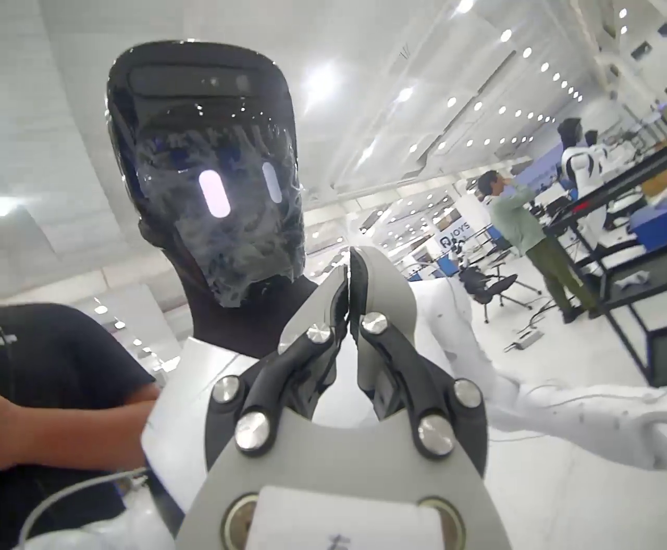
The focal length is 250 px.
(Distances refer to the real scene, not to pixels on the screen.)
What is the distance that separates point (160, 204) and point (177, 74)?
8.7 cm

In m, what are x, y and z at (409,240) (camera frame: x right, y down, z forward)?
(1.899, -0.657, 6.230)

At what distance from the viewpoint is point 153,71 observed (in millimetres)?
147

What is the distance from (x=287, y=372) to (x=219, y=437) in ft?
0.077

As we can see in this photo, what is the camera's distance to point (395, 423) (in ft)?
0.206

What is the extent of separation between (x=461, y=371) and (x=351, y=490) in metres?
0.386

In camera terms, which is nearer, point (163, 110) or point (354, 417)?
point (163, 110)

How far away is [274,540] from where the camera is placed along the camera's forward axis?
0.043m

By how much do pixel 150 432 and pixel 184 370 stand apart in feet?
0.177

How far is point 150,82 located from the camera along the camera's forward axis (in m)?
0.147

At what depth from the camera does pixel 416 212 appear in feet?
20.353

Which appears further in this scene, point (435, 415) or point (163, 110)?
point (163, 110)

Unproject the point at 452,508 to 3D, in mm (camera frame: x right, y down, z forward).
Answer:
(24, 49, 48)

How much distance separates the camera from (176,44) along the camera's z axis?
0.502ft

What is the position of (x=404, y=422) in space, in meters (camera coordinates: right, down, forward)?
(0.018, 0.039, 0.063)

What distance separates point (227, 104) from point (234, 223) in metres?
0.086

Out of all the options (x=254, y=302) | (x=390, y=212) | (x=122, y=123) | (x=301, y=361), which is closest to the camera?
(x=301, y=361)

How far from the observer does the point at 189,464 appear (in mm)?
172

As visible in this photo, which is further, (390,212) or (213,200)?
(390,212)

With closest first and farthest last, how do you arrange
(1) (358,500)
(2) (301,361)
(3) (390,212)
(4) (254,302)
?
(1) (358,500)
(2) (301,361)
(4) (254,302)
(3) (390,212)

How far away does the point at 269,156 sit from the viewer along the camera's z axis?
19.8 centimetres

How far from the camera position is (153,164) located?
0.163m
